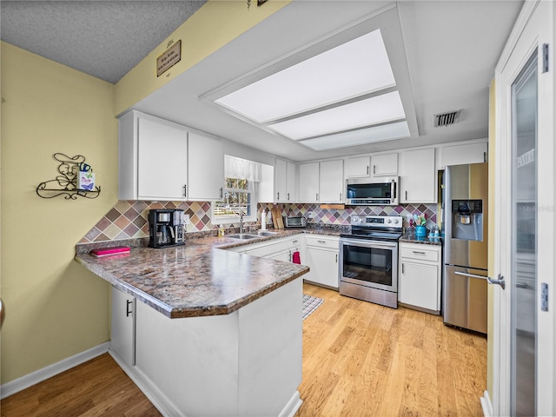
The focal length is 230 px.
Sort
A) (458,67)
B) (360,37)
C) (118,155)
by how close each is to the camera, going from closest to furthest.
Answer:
(360,37) → (458,67) → (118,155)

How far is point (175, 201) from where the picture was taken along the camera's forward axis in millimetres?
2324

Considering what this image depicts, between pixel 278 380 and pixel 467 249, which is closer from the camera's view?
pixel 278 380

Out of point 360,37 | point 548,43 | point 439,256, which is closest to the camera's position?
point 548,43

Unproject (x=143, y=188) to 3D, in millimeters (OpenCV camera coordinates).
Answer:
(-1170, -170, 1963)

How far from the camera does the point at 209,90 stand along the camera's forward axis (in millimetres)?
1600

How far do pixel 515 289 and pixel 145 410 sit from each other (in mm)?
2216

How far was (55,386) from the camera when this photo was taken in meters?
1.65

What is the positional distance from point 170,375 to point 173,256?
796 mm

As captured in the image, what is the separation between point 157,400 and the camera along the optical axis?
1.47 meters

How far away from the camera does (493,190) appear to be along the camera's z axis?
1.33 metres

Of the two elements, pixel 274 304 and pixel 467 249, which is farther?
pixel 467 249

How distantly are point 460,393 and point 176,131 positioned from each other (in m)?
3.09

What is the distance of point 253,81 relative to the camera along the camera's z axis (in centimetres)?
145

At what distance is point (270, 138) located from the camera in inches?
106

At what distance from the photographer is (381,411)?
4.69 ft

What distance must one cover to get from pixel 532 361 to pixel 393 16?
5.03 ft

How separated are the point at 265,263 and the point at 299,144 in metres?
1.88

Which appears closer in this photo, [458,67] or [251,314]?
[251,314]

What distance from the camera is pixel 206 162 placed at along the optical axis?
2486mm

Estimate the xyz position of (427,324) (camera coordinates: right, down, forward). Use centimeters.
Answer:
(164, 127, 247)

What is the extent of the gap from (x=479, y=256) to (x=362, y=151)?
6.17 feet

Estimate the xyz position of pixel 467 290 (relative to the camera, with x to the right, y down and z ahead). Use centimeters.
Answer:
(194, 84, 230)
